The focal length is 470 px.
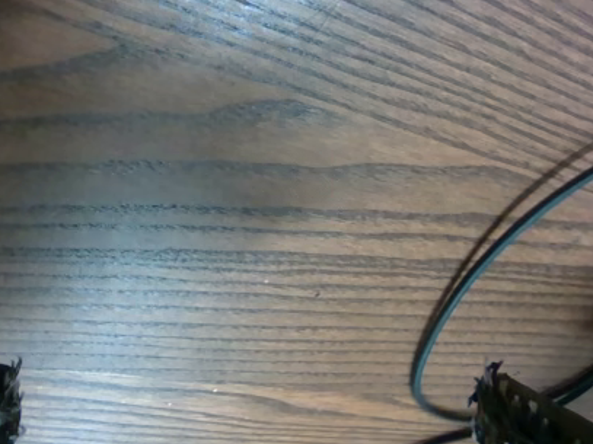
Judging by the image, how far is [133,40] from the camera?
4.66 inches

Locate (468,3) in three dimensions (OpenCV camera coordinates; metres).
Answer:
(0.049, -0.063, 0.140)

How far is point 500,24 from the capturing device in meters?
0.146

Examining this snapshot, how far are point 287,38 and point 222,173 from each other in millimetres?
43

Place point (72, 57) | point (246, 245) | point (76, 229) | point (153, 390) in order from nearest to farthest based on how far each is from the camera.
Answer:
1. point (72, 57)
2. point (76, 229)
3. point (246, 245)
4. point (153, 390)

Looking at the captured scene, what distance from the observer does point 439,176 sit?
0.170m

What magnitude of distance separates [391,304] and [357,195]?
57 mm

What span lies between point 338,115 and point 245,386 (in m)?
0.120

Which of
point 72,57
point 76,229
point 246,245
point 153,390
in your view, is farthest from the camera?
point 153,390

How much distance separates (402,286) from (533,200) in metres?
0.059

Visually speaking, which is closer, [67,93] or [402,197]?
[67,93]

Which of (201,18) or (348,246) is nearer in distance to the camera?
(201,18)

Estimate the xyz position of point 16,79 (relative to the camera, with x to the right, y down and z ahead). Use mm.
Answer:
(-71, -36, 115)

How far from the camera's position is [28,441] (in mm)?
181

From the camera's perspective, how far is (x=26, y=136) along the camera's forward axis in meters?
0.122

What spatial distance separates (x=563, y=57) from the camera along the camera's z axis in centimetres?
15.9

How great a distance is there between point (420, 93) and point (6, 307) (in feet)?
0.491

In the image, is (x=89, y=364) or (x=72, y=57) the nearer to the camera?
(x=72, y=57)

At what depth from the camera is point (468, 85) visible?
0.154 m

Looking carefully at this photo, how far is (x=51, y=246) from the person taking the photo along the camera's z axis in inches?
5.53

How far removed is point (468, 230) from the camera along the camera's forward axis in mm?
187

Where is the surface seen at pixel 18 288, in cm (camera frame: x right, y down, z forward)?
(-9.0, 2.2, 14.4)

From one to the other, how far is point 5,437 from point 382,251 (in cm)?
13.3
